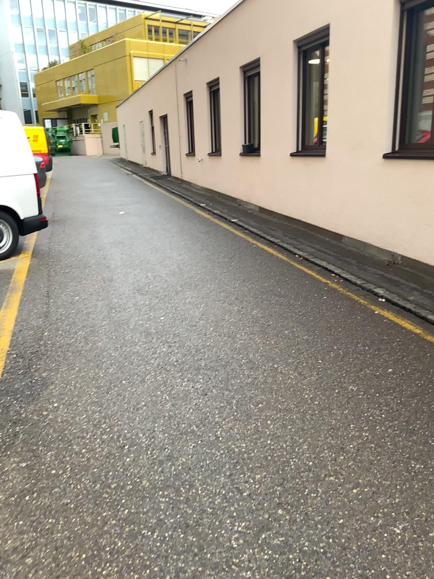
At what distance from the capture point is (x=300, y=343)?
147 inches

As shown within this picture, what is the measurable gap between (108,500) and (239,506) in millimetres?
572

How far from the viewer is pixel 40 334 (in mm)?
3834

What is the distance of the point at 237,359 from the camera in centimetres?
347

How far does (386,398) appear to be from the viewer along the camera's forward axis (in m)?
2.94

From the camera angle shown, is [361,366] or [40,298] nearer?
[361,366]

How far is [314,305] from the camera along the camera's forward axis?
453 centimetres

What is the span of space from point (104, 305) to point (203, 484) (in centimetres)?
260

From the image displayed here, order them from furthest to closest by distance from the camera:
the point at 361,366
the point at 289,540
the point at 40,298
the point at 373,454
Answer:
the point at 40,298 > the point at 361,366 > the point at 373,454 > the point at 289,540

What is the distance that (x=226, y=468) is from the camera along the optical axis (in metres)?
2.31

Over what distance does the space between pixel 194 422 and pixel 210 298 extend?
2.13 meters

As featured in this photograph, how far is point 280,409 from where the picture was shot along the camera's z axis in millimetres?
2816

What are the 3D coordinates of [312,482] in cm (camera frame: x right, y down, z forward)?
(44, 91, 221)

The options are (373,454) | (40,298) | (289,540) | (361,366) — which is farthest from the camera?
(40,298)

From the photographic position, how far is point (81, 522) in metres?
1.98

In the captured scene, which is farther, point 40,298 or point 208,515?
point 40,298

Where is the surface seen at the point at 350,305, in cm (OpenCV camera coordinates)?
(127, 21, 453)

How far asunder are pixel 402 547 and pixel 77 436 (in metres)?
1.63

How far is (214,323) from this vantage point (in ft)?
13.5

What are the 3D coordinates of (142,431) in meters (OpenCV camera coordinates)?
(-0.40, 0.81, 2.60)

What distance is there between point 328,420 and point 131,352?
1.55 metres

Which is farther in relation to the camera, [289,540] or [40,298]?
[40,298]

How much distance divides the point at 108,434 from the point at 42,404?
0.53 meters
